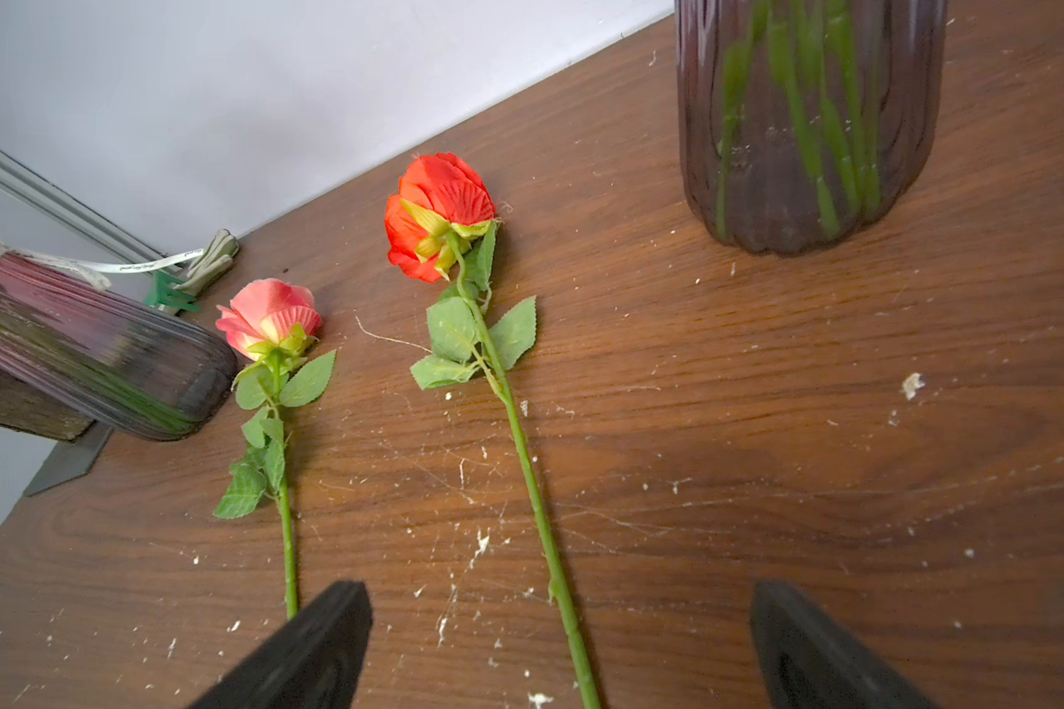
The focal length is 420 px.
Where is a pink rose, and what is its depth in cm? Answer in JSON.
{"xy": [269, 306], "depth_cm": 34.0}
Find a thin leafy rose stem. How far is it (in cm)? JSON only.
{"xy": [561, 591], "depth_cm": 17.0}
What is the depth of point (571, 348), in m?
0.237
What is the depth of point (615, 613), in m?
0.161
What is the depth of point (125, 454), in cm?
44.6
